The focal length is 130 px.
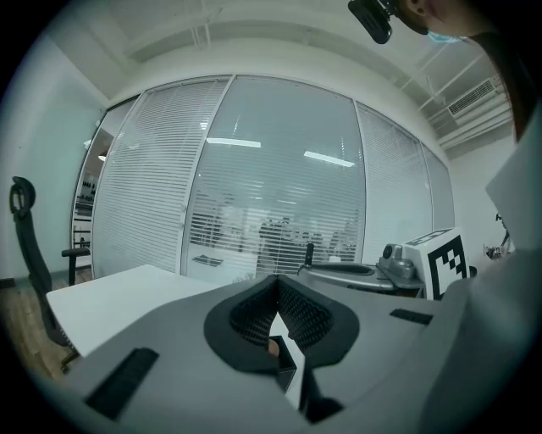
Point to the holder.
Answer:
(285, 367)

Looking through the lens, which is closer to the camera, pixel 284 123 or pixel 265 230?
pixel 265 230

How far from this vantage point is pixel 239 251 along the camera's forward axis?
2.118 feet

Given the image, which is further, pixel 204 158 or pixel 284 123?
pixel 284 123

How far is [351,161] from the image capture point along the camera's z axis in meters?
0.753

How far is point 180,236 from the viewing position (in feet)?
1.978

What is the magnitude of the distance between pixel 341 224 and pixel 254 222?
509 mm

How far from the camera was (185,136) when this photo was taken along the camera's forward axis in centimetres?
67.2

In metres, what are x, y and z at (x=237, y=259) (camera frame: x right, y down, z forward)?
(-0.182, 0.238, 0.640)

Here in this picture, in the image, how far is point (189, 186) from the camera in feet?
2.087

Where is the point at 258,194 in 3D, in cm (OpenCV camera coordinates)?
(-7.2, -11.0, 68.1)

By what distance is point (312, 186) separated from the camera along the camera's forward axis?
2.330 feet

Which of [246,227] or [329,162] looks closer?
[246,227]

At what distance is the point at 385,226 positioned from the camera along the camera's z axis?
2.407 feet

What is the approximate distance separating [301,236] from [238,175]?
0.486 metres

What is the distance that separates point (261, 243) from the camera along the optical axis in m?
0.658

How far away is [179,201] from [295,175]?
26.79 inches

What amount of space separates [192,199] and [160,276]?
0.449 m
